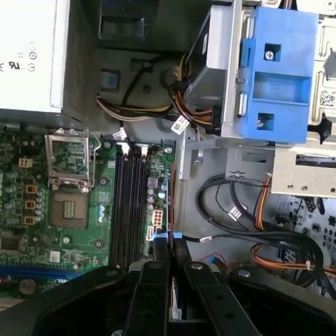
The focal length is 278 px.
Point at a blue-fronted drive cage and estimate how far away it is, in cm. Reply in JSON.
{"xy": [276, 70], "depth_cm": 17.3}
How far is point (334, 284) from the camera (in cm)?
25.6
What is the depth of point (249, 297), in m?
0.104
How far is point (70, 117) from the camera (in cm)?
20.6
